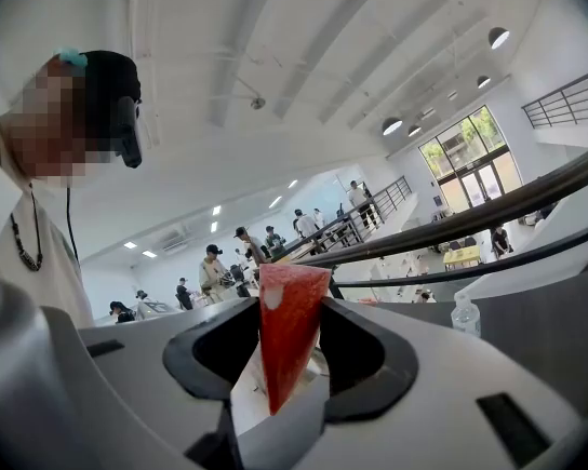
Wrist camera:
Q1. How far away from the viewer does the spot at (362, 172) sit?
1) 3.13 m 2) 4.75 m
A1. 2) 4.75 m

Q2. Quick one: the spot at (414, 108) or the spot at (338, 82), which is farther out from the camera?
1) the spot at (338, 82) 2) the spot at (414, 108)
A2. 2) the spot at (414, 108)

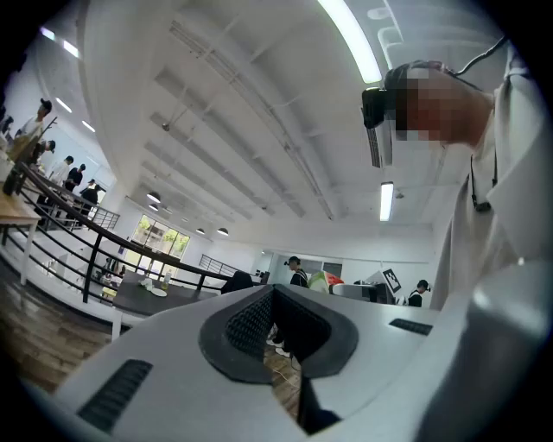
Q3. How far away from the viewer does the spot at (303, 145) sit?
1) 3.31 m 2) 2.11 m
A3. 2) 2.11 m

Q4. Quick one: the spot at (334, 141) or the spot at (177, 274), which is farther out from the camera?
1) the spot at (177, 274) 2) the spot at (334, 141)
A4. 1) the spot at (177, 274)

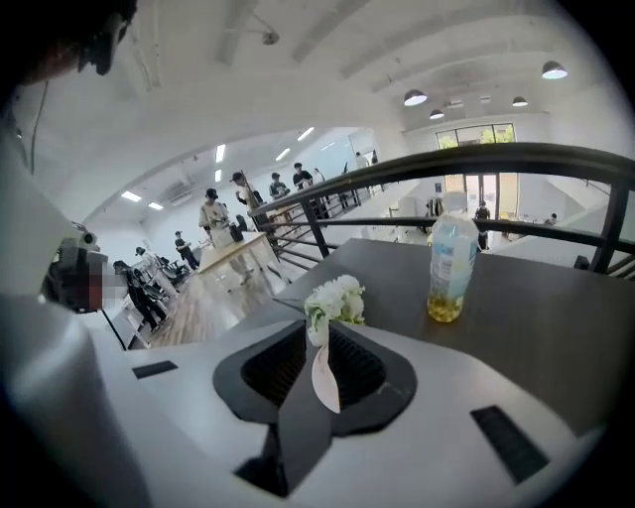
Q5. How far away from the viewer does the spot at (414, 284) sit?
1) 0.10 m 2) 0.31 m 3) 0.17 m
A5. 2) 0.31 m

Q6. Quick one: the spot at (257, 242) or the spot at (403, 248), which is farther out from the camera?
1) the spot at (257, 242) 2) the spot at (403, 248)
A6. 1) the spot at (257, 242)

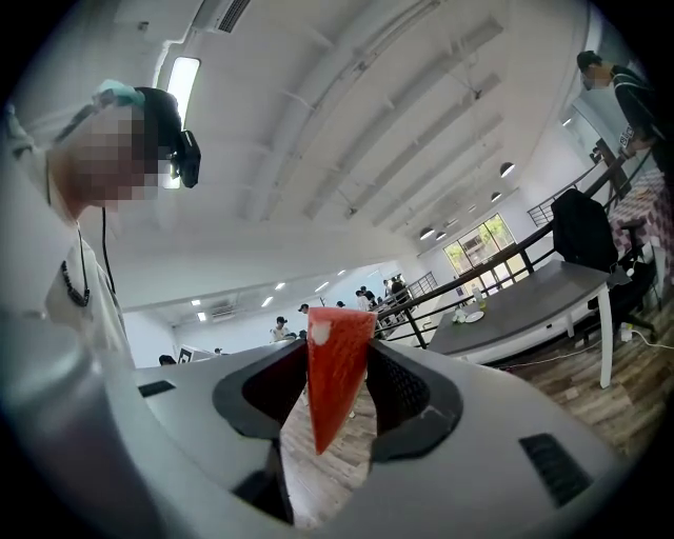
Q7. How far away from the viewer does the spot at (388, 274) sit?
1) 4.03 m 2) 6.35 m
A7. 2) 6.35 m

Q8. Quick one: the spot at (196, 213) or the spot at (394, 220), which is farther out from the camera?
1) the spot at (394, 220) 2) the spot at (196, 213)
A8. 1) the spot at (394, 220)

